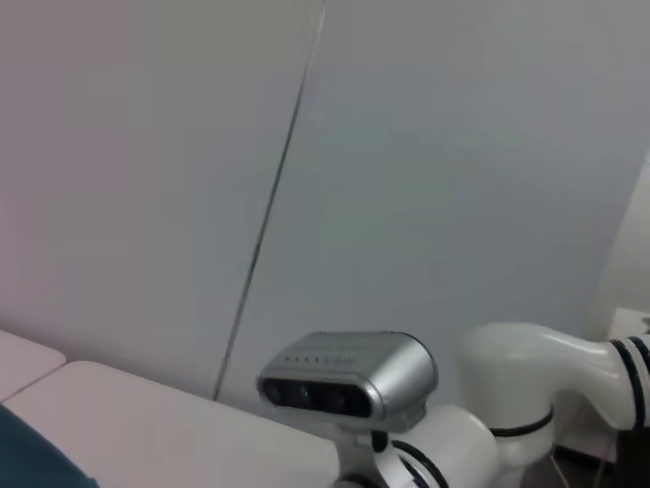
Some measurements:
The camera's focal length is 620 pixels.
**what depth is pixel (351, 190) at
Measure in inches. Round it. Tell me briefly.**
Relative to the camera, pixel (351, 190) sits at a depth of 28 inches.

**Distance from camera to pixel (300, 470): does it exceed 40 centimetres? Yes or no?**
yes

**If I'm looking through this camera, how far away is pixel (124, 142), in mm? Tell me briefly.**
The distance between the lens and pixel (124, 142) is 751 millimetres.

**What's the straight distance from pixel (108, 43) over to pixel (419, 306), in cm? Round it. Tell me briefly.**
The direct distance between pixel (108, 43) and pixel (419, 306) works out to 48 centimetres.

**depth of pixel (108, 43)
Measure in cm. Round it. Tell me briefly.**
The depth of pixel (108, 43) is 74 centimetres.

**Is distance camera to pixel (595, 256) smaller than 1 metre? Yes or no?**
yes

